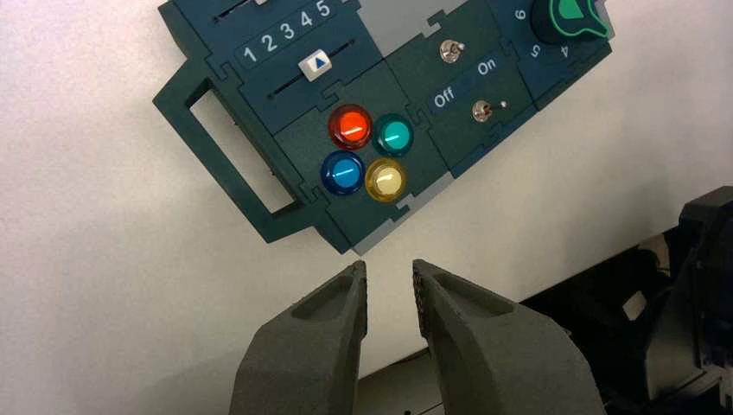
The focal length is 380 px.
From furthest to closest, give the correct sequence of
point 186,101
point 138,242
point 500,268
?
1. point 500,268
2. point 138,242
3. point 186,101

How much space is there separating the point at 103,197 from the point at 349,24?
0.774 ft

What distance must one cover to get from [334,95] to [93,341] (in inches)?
11.28

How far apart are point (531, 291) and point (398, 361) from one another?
0.187m

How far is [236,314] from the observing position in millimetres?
349

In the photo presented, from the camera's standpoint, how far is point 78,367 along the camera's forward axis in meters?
0.311

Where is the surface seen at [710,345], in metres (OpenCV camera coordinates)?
(0.381, 0.149, 0.410)

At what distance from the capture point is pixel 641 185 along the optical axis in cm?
50.3

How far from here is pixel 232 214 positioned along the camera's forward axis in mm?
334

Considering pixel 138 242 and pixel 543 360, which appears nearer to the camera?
pixel 543 360

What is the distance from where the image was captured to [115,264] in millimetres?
309

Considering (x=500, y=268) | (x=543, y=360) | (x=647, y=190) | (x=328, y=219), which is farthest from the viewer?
(x=647, y=190)

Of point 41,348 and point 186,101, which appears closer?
point 186,101

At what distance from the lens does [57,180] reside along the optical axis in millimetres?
287

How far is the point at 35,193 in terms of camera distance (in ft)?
0.931

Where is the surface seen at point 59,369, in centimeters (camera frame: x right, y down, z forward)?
(-25.3, 13.2, 30.7)

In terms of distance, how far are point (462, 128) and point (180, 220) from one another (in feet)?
0.816

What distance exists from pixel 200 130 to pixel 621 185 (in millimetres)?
510

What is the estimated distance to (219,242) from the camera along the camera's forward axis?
1.095ft

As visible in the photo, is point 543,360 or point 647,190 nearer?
point 543,360

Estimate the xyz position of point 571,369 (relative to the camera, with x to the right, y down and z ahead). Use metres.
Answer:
(0.039, 0.030, 0.070)

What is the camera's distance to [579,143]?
0.456 meters

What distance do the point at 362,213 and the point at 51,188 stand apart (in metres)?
0.242
